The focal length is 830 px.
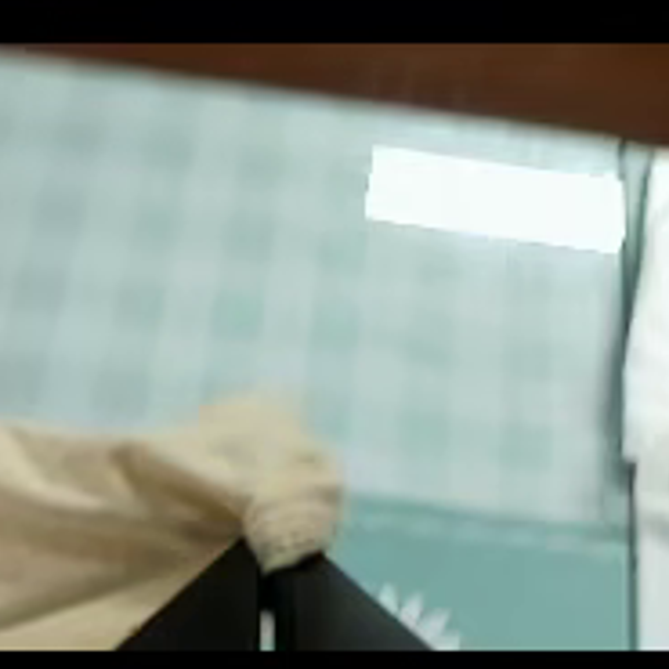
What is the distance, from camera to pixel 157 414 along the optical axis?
0.62m

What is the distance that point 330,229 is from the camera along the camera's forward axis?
71.5 centimetres

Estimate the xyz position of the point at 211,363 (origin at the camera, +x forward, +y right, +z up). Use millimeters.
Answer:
(647, -97, -23)

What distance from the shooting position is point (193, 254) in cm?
68.7

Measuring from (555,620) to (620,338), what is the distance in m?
0.24

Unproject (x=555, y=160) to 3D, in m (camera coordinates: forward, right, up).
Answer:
(0.771, 0.195, 0.153)

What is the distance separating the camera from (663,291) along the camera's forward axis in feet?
2.36

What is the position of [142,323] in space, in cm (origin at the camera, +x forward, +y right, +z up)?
(65.5, -15.3, 0.9)

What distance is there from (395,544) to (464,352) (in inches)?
6.59

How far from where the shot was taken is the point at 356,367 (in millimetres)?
662

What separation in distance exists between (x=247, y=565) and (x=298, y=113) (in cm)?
64.6

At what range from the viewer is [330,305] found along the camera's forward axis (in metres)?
0.68

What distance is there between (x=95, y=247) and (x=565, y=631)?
1.550ft

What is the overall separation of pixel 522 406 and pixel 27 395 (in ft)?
1.28

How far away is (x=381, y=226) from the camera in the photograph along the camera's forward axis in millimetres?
722

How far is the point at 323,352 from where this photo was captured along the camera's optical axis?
66.3cm

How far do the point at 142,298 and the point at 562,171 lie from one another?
387 mm

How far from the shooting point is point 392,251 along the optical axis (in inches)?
28.05
